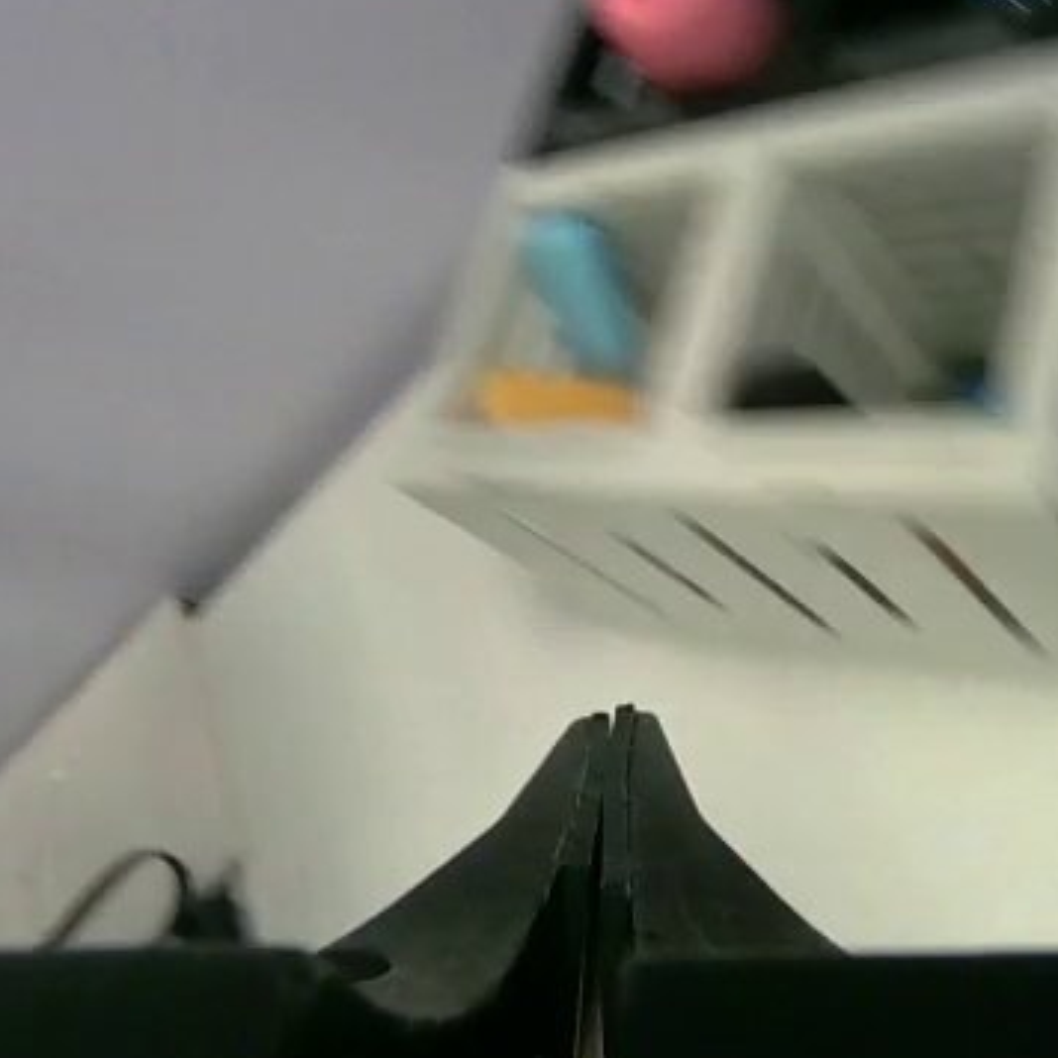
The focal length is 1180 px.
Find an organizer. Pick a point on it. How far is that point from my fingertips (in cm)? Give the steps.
Where the fingertips would meet: pixel (615, 740), depth ≈ 14.9 cm
Organizer: pixel (1003, 215), depth ≈ 27.6 cm
Forward = object depth − fingertip depth = 27.6 − 14.9 = 12.7 cm
Right of the fingertips ≈ 8.7 cm
Down from the fingertips ≈ -10.7 cm
Distance = √(forward² + right² + down²) = √(12.7² + 8.7² + (-10.7)²) = 18.7 cm
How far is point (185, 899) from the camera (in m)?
0.512
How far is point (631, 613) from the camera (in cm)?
39.9
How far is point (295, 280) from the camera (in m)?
0.538
